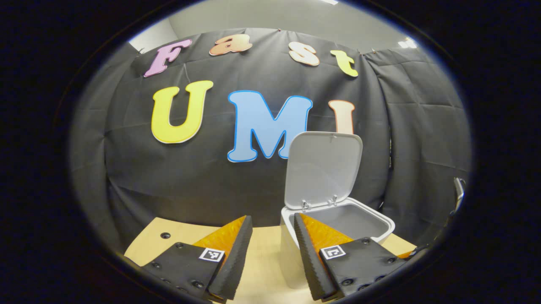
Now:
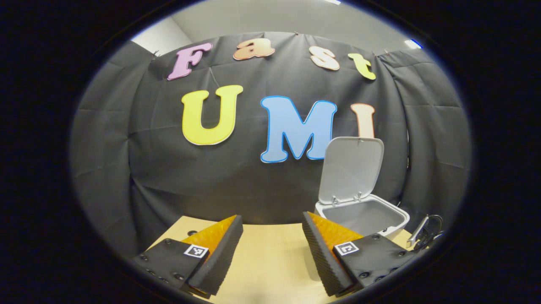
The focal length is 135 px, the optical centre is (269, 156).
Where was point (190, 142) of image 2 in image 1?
[158, 140]
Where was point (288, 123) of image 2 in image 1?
[257, 119]
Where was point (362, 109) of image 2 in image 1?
[341, 106]
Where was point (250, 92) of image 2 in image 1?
[220, 88]
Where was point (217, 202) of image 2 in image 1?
[186, 204]
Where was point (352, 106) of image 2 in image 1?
[330, 103]
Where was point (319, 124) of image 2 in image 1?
[292, 121]
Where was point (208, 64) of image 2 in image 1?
[184, 60]
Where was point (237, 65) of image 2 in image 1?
[212, 60]
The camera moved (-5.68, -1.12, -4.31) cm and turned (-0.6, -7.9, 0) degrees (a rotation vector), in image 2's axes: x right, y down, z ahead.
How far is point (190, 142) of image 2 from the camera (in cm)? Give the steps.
In image 1: (158, 140)
Lens distortion: too large to triangulate
Depth ≈ 56.5 cm
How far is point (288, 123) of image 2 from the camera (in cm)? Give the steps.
In image 1: (257, 119)
Lens distortion: too large to triangulate
Depth ≈ 57.3 cm
